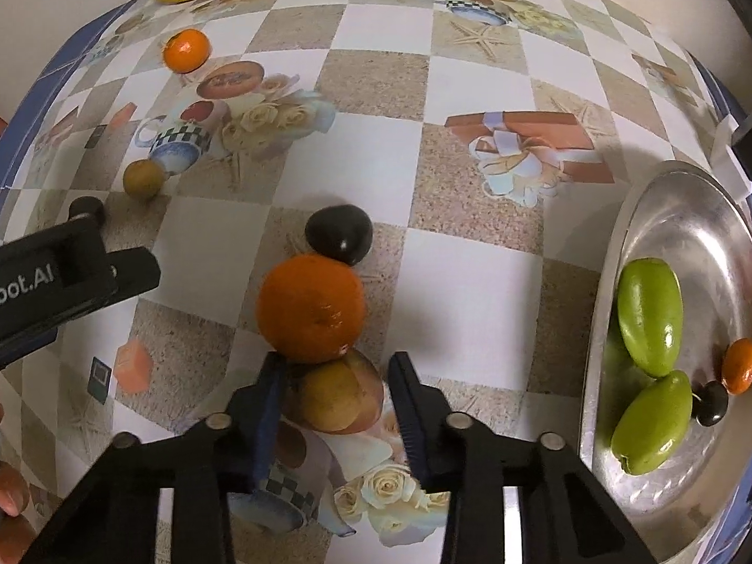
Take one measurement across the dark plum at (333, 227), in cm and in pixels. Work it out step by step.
Actual span ≈ 2.8 cm
Edge pixels: (308, 218), (372, 243)
Span in pixels = √((372 - 308)² + (243 - 218)²) = 69 px
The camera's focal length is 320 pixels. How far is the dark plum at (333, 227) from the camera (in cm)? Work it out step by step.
Distance = focal length · actual span / span in pixels = 320 · 2.8 / 69 = 13.0 cm
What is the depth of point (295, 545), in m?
0.114
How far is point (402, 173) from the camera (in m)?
0.147
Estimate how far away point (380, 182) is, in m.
0.148
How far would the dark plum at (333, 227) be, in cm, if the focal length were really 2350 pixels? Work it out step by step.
Distance = focal length · actual span / span in pixels = 2350 · 2.8 / 69 = 95.4 cm
